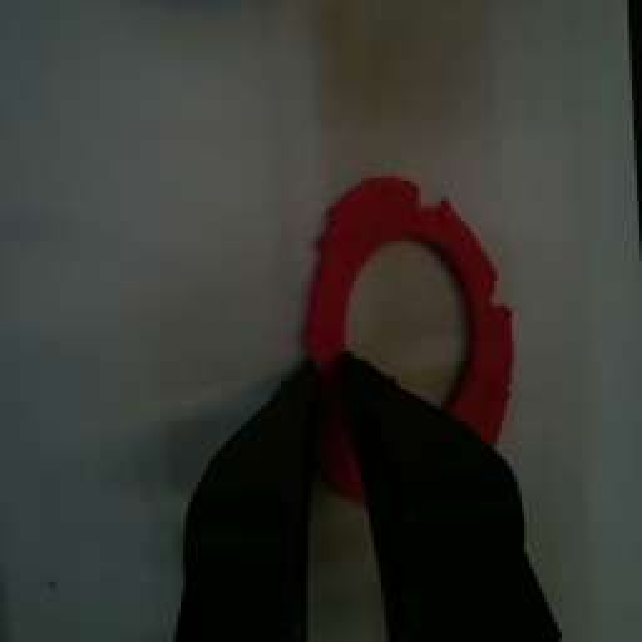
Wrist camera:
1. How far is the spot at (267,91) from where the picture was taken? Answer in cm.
approximately 13.3 centimeters
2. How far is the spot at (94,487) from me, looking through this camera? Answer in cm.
approximately 13.2 centimeters
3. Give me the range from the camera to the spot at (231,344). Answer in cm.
approximately 13.7 centimeters
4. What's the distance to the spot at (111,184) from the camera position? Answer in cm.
approximately 12.7 centimeters
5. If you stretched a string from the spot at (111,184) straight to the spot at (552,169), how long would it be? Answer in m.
approximately 0.165 meters
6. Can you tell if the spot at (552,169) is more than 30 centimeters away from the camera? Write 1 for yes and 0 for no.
0
